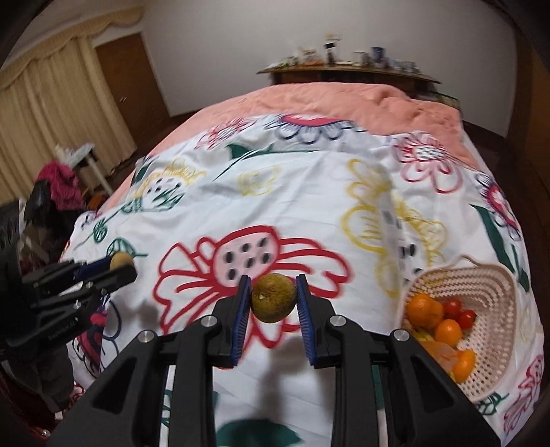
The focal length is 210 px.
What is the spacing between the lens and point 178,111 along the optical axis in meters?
3.17

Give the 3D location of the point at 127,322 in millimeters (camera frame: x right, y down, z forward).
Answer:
(-156, 103, 170)

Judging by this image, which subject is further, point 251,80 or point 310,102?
point 251,80

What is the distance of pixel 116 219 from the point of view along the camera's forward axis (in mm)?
260

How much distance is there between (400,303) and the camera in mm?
204

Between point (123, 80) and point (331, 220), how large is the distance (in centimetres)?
378.8

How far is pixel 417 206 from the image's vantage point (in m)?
0.30

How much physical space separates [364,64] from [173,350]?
2593mm

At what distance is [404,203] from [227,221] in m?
0.29

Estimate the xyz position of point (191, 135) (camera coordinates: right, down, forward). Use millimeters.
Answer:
(-414, -460, 946)

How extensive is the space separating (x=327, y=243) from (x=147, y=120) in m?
3.87

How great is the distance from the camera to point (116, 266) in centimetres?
15.2

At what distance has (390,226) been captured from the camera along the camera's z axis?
0.24m

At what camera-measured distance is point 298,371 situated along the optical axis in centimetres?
12.4

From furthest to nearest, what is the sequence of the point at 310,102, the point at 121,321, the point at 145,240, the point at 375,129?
1. the point at 310,102
2. the point at 375,129
3. the point at 145,240
4. the point at 121,321

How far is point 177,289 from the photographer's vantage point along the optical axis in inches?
8.14

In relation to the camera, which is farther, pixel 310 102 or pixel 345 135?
pixel 310 102

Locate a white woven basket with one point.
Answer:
(488,285)
